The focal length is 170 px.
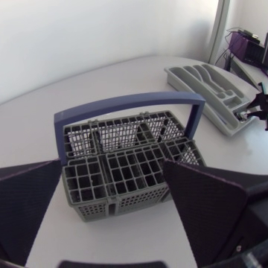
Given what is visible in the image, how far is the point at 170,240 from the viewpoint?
277 millimetres

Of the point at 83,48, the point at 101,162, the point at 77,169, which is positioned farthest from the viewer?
the point at 83,48

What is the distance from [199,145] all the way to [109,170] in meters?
0.303

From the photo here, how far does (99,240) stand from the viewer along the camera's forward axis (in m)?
0.265

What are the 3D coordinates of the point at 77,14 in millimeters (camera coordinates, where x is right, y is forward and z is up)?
(-191, 465, 425)

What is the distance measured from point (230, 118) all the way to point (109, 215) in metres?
0.482

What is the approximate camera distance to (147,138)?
296 mm

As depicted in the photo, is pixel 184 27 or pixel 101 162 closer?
pixel 101 162

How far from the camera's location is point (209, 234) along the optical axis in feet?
0.199

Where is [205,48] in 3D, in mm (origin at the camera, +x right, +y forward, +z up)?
(635, 1213, 701)

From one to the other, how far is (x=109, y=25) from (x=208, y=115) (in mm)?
518

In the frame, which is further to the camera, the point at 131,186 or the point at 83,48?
the point at 83,48

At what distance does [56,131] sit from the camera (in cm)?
18.0

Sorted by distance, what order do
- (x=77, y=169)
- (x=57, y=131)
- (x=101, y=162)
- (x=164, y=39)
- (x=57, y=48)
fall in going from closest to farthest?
(x=57, y=131) < (x=77, y=169) < (x=101, y=162) < (x=57, y=48) < (x=164, y=39)

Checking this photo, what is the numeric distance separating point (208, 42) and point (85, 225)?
1.501m

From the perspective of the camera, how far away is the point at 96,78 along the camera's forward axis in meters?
0.620

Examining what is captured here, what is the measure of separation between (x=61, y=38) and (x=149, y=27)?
45.3cm

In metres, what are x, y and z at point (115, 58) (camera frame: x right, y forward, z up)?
(-0.078, 0.721, 0.348)

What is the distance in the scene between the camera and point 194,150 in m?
0.277

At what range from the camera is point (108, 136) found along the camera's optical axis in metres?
0.289

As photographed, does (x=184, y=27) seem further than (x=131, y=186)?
Yes

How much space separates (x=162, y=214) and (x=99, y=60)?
2.076 feet

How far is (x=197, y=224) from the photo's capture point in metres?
0.071
